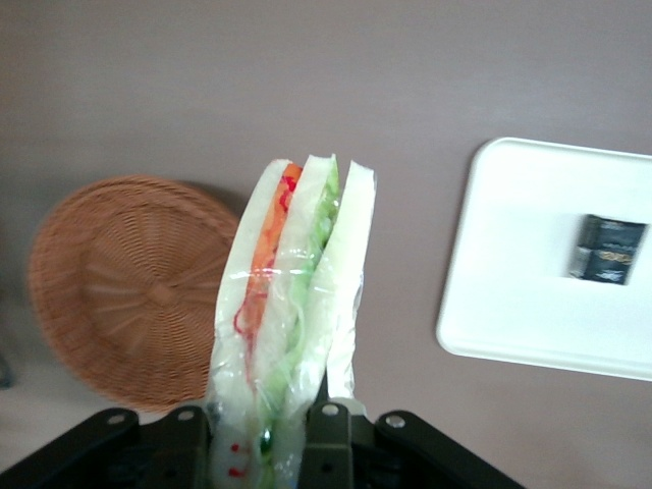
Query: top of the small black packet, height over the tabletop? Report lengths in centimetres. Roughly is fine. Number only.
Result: 3
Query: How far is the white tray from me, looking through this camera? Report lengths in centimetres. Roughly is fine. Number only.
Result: 48
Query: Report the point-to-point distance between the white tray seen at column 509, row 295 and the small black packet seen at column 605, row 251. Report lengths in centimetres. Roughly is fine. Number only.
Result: 11
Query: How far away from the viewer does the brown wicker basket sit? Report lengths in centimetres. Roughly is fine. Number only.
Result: 49
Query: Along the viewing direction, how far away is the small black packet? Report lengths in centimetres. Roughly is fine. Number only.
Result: 43
